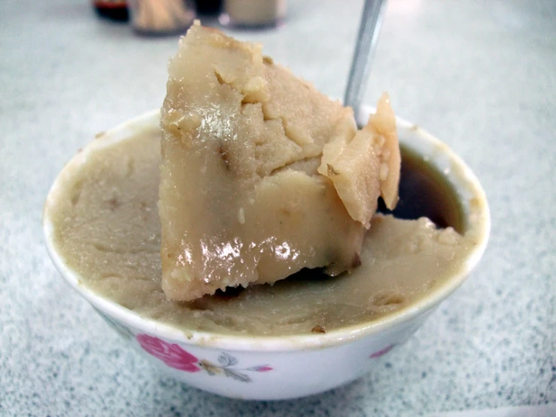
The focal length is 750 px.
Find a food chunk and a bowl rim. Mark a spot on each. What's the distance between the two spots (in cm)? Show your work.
Food chunk: pixel (258, 172), depth ≈ 18.6 cm
Bowl rim: pixel (277, 340), depth ≈ 16.9 cm
Difference across the image ≈ 3.9 cm
Depth difference = 18.6 - 16.9 = 1.7 cm
Total distance = √(difference across the image² + depth difference²) = √(3.9² + 1.7²) = 4.3 cm
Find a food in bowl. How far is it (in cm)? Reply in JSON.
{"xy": [287, 308], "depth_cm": 18.3}
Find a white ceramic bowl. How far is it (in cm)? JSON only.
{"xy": [290, 351], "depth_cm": 17.1}
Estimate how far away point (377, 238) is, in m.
0.20
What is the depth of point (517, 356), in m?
0.23
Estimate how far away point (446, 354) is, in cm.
22.9
